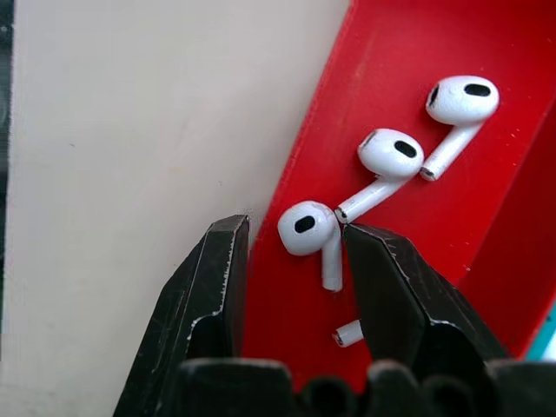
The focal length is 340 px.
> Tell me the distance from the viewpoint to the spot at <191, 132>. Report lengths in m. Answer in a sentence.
Along the camera's viewing axis, the spot at <191, 132> is 0.113 meters out.
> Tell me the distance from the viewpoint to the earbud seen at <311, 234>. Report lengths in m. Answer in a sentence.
Along the camera's viewing axis, the earbud seen at <311, 234> is 0.103 meters out.
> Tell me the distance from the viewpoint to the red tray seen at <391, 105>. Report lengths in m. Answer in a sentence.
Along the camera's viewing axis, the red tray seen at <391, 105> is 0.111 meters out.
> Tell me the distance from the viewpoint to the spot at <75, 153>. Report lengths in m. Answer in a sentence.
Along the camera's viewing axis, the spot at <75, 153> is 0.112 meters out.
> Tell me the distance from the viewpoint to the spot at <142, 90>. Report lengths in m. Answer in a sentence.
Along the camera's viewing axis, the spot at <142, 90> is 0.111 meters out.
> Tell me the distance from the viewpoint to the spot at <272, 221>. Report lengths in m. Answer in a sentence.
Along the camera's viewing axis, the spot at <272, 221> is 0.113 meters out.
